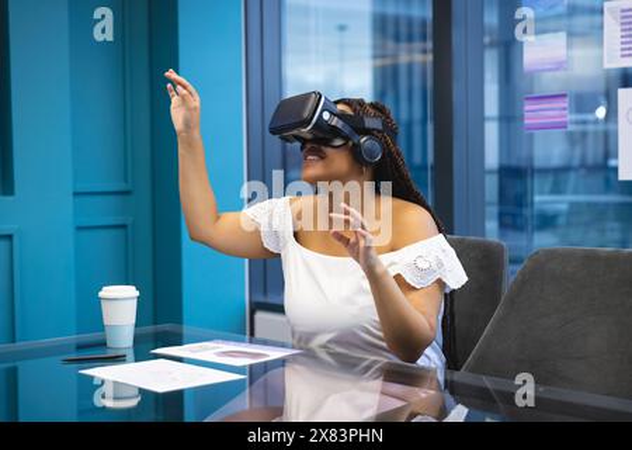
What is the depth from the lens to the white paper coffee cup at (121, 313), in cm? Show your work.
Opposite edges: (118, 285), (118, 349)
Physical size across the line of sight ≈ 13.2 cm
Size in pixels = 349 − 285 = 64 px
Focal length ≈ 830 px
Depth = focal length × physical size ÷ size in pixels = 830 × 13.2 ÷ 64 = 171.2 cm
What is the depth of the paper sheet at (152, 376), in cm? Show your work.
Opposite edges: (87, 375), (245, 375)
Physical size across the line of sight ≈ 27.1 cm
Size in pixels = 245 − 87 = 158 px
Depth = focal length × physical size ÷ size in pixels = 830 × 27.1 ÷ 158 = 142.4 cm
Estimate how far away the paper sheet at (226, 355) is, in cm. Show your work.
Opposite edges: (151, 352), (299, 350)
Physical size across the line of sight ≈ 28.8 cm
Size in pixels = √((299 − 151)² + (352 − 350)²) = 148 px
Depth = focal length × physical size ÷ size in pixels = 830 × 28.8 ÷ 148 = 161.5 cm
